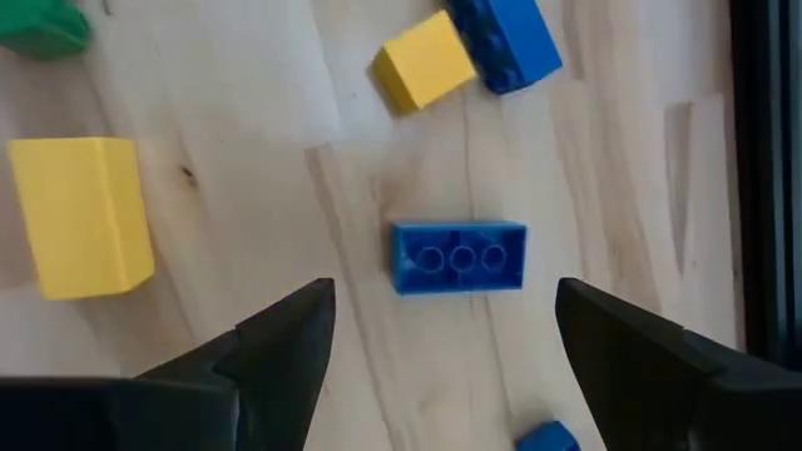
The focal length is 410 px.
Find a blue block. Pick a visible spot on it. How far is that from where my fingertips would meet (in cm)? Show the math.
Where the fingertips would meet: at (445, 297), depth ≈ 10.9 cm
Blue block: at (460, 256), depth ≈ 19.6 cm
Ahead = object depth - fingertip depth = 19.6 - 10.9 = 8.7 cm
Right of the fingertips ≈ 1.5 cm
Down from the fingertips ≈ -0.5 cm
Distance = √(ahead² + right² + down²) = √(8.7² + 1.5² + (-0.5)²) = 8.8 cm
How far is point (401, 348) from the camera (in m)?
0.217
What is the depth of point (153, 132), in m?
0.175
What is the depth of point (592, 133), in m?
0.220
